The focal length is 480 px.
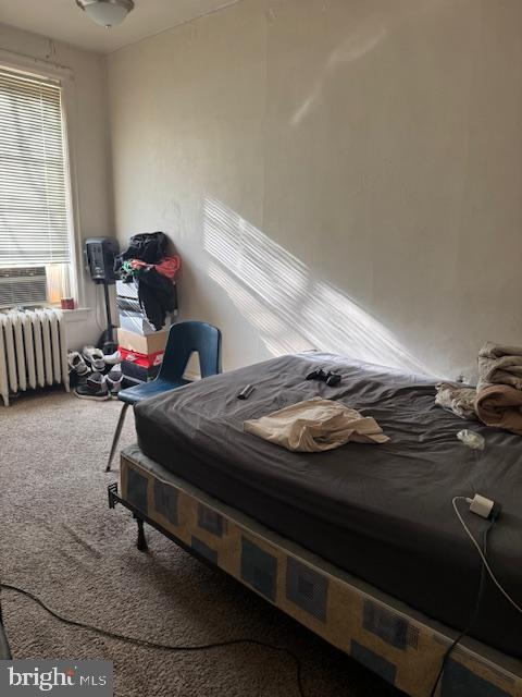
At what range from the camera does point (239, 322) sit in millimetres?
3652

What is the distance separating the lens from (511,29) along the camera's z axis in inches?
86.6

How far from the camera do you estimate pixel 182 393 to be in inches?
84.4

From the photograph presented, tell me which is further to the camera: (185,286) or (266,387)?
(185,286)

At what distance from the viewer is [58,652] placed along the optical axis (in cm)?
156

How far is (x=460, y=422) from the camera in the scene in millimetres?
1884

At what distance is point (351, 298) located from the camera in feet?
9.79

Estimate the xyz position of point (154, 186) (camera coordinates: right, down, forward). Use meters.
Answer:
(-0.90, -1.37, 4.09)

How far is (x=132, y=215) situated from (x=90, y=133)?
794 mm

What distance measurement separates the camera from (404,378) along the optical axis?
7.98 feet

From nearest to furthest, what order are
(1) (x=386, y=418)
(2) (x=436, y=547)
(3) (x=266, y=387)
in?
(2) (x=436, y=547), (1) (x=386, y=418), (3) (x=266, y=387)

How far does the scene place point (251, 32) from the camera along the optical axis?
3180mm

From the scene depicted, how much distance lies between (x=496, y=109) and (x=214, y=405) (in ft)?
6.29

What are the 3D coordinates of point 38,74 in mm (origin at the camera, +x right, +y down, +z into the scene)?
(-1781, -2190, 3871)

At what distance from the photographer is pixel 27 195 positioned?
13.1 ft

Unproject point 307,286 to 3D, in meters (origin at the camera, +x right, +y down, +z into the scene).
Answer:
(0.30, -0.40, 3.18)

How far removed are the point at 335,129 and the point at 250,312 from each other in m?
1.34

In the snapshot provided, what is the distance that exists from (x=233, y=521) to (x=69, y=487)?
52.8 inches

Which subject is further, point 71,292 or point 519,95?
point 71,292

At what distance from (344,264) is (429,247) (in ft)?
1.76

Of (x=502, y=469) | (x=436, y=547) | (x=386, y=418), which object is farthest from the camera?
(x=386, y=418)

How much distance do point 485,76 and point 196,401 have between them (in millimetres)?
2040

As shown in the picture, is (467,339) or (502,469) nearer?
(502,469)
